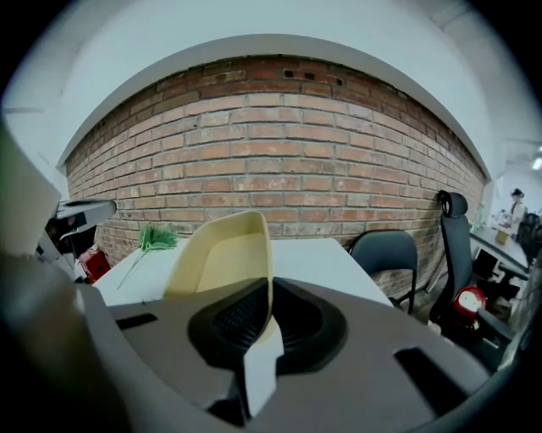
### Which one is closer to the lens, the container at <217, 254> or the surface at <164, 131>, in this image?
That would be the container at <217, 254>.

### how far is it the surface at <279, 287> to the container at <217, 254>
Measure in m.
Around 0.120m, point to point.

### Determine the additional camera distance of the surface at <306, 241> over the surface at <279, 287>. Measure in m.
Around 0.382m, I think.

